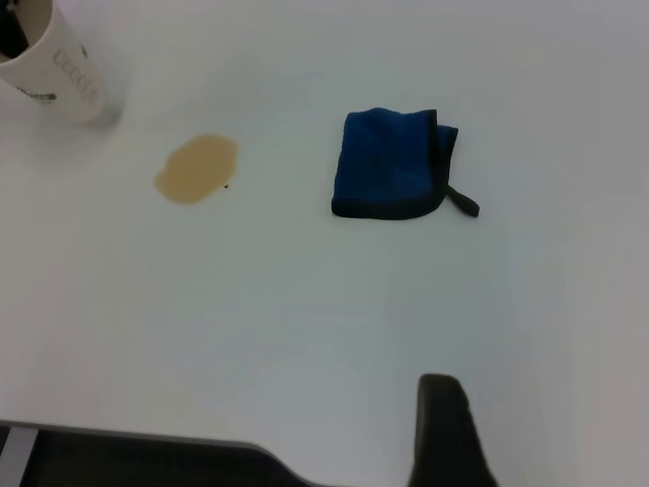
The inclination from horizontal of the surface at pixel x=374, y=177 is 2 degrees.
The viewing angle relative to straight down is 33 degrees.
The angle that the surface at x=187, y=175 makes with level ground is 0 degrees.
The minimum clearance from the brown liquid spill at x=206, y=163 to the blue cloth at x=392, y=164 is 10.6 cm.
